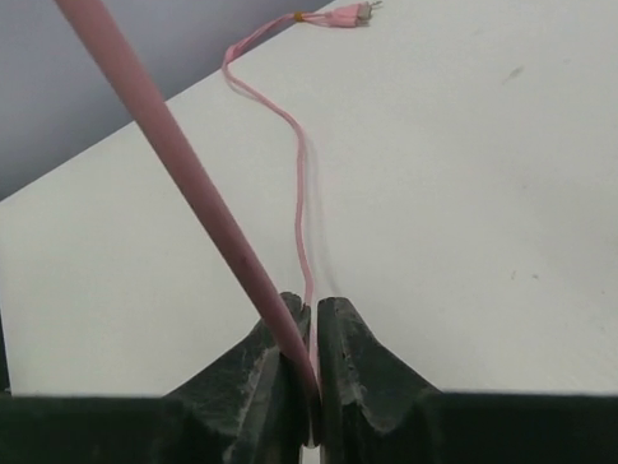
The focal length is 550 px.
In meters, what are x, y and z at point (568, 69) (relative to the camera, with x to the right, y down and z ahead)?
(0.191, -0.119, 0.400)

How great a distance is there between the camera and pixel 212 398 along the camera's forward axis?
81 millimetres

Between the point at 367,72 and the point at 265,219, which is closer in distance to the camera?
the point at 265,219

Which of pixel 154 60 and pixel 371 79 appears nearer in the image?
pixel 371 79

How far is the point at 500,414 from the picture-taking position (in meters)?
0.033

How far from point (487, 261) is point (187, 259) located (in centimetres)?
20.7

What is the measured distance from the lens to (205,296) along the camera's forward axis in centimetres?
36.8

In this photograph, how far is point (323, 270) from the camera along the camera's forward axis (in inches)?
13.72

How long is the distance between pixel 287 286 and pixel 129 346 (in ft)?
0.366

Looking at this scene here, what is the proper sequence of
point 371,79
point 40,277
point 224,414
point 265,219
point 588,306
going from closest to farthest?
point 224,414, point 588,306, point 265,219, point 40,277, point 371,79

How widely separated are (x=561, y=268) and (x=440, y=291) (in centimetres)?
6.6

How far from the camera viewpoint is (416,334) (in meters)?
0.296

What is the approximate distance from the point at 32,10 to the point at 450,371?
495 millimetres

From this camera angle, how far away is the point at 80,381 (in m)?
0.353

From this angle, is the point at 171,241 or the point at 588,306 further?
the point at 171,241

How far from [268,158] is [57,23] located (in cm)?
26.6

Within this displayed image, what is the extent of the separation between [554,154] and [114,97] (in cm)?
45.3

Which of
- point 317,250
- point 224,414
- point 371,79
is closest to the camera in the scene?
point 224,414

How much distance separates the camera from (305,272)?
350mm

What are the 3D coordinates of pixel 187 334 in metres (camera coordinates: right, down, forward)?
(-0.077, 0.065, 0.349)

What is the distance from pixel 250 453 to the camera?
61mm

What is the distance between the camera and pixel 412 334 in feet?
0.973

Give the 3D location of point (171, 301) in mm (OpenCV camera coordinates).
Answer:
(-93, 47, 375)
